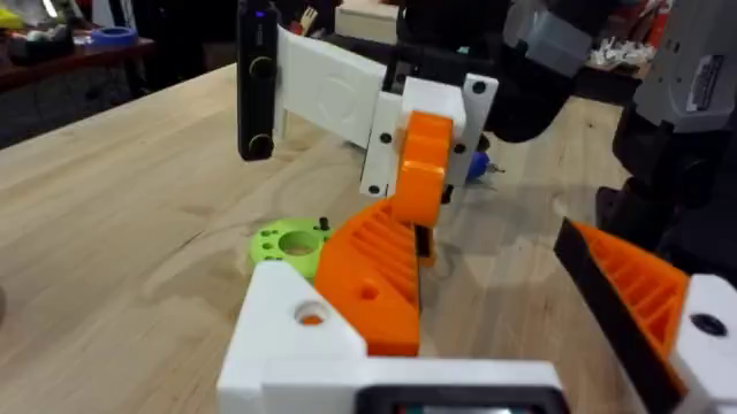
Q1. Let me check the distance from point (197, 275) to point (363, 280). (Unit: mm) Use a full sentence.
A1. The distance from point (197, 275) to point (363, 280) is 301 millimeters.

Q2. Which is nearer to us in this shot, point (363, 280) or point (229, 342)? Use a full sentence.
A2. Comparing point (363, 280) and point (229, 342), the smaller distance from the camera belongs to point (363, 280).

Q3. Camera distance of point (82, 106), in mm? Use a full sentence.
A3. In this image, the depth of point (82, 106) is roughly 2442 millimeters.

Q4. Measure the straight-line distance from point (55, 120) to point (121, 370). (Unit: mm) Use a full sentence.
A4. Point (121, 370) lies at a distance from point (55, 120) of about 2549 millimeters.

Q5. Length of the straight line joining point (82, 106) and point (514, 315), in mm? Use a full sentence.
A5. The segment joining point (82, 106) and point (514, 315) has a length of 2818 millimeters.

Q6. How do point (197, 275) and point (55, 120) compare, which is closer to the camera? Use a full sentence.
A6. Looking at point (197, 275) and point (55, 120), what sits nearer the lens is point (197, 275).

